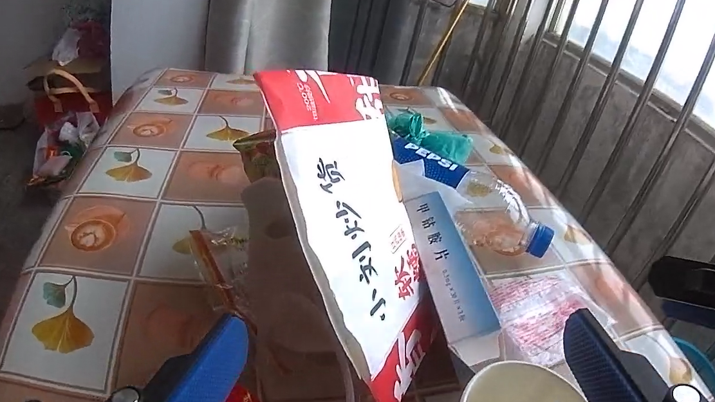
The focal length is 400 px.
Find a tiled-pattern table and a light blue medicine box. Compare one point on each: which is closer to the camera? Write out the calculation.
Tiled-pattern table: pixel (103, 307), depth ≈ 21.2 cm
Light blue medicine box: pixel (457, 268), depth ≈ 24.1 cm
Comparison: 21.2 < 24.1
Closer: tiled-pattern table
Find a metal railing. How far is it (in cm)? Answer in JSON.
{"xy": [695, 88], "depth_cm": 75.9}
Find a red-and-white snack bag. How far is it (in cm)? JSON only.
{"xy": [351, 229], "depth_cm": 18.0}
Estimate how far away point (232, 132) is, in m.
0.458
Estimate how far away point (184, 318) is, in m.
0.235
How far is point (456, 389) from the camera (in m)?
0.248
